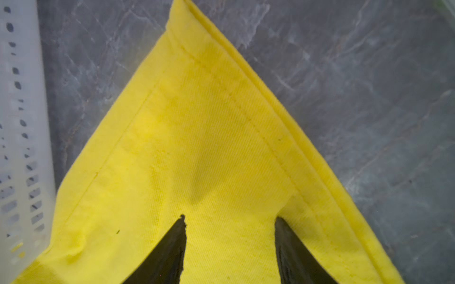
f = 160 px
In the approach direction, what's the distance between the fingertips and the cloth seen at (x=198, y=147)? Estimated 0.021 metres.
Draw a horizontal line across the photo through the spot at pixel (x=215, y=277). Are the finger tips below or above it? The finger tips appear above the spot at pixel (x=215, y=277) in the photo.
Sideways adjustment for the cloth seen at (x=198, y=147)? It's 0.018 metres left.
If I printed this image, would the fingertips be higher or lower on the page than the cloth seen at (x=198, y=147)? In the image, the fingertips appear lower than the cloth seen at (x=198, y=147).
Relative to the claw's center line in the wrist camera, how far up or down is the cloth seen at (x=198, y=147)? I'd say 0.041 metres up.
